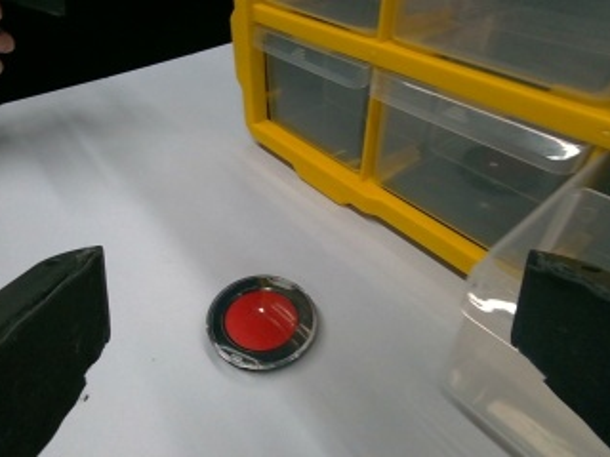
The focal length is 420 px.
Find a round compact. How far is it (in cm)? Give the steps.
Position in the image: (262, 315)
Edge pixels: (206, 323), (315, 323)
Apparent size = 315 − 206 = 109 px
Real size ≈ 6.1 cm
Depth = focal length × real size ÷ apparent size = 420 × 6.1 ÷ 109 = 23.5 cm
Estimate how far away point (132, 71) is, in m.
0.549
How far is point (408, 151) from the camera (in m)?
0.259
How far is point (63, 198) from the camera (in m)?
0.342
